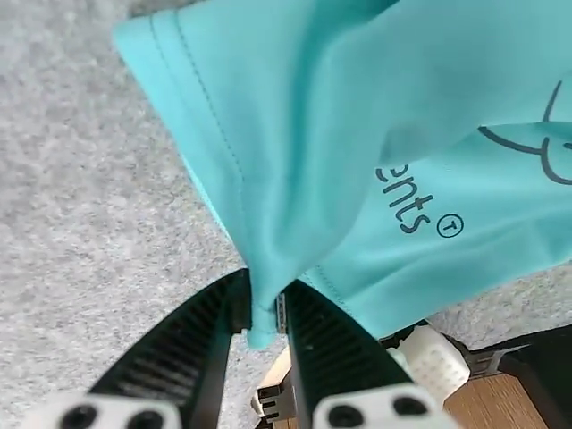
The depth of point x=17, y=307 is 18.3 centimetres.
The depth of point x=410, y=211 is 16.3 centimetres.
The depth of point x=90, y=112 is 13.2 centimetres.
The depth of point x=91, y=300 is 18.7 centimetres.
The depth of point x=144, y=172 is 14.8 centimetres.
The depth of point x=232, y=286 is 12.1 centimetres.
